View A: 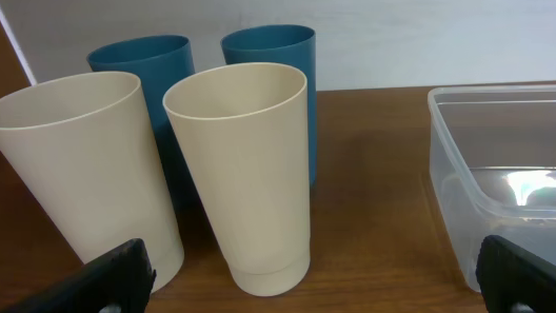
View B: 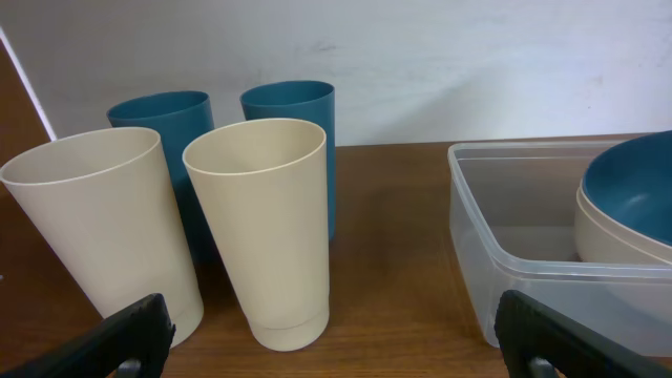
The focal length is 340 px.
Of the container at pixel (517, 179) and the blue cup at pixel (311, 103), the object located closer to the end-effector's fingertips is the blue cup.
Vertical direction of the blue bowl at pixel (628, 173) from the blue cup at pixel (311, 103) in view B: down
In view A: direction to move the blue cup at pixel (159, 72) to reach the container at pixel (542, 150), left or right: right
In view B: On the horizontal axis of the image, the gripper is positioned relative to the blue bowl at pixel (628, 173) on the left.
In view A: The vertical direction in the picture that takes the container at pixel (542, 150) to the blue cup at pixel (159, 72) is up.
